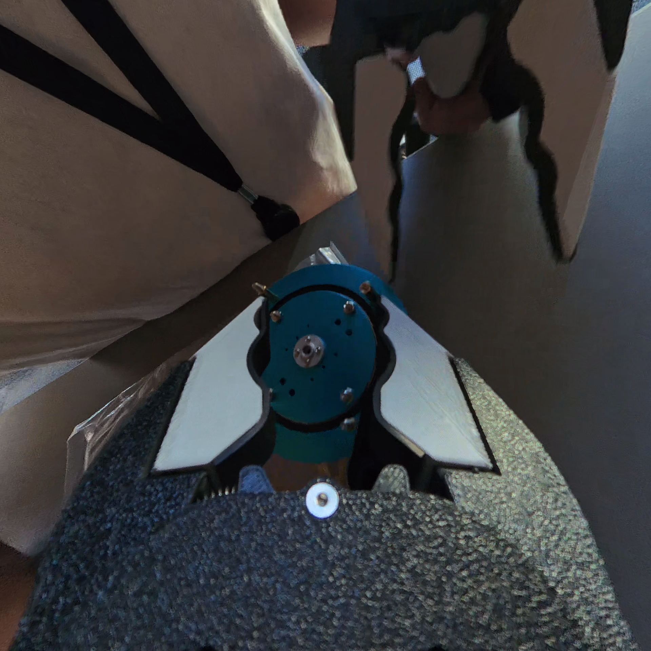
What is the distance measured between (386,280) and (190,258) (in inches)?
6.05

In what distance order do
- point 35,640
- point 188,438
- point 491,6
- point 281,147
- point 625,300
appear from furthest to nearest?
1. point 281,147
2. point 625,300
3. point 491,6
4. point 188,438
5. point 35,640

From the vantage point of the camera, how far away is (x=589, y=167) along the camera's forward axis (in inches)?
4.09

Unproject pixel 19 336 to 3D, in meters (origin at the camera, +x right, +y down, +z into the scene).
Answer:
(-0.218, 0.008, 0.195)

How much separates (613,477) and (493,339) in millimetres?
73

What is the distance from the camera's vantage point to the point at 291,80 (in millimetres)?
180

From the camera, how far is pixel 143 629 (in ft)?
0.12

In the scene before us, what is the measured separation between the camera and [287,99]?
0.605ft

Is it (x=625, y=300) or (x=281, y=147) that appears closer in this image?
(x=625, y=300)

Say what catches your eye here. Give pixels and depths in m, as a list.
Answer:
- disc [317,366]: 0.158 m

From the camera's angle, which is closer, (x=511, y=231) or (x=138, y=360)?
(x=511, y=231)

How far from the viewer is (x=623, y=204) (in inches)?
5.72

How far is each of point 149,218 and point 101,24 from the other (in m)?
0.09

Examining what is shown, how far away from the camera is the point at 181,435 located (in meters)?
0.07

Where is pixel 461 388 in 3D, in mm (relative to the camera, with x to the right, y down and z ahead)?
(40, 18, 80)

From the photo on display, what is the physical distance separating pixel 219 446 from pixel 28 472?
37.5cm

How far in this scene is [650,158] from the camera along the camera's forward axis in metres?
0.15

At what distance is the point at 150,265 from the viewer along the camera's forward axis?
204 millimetres
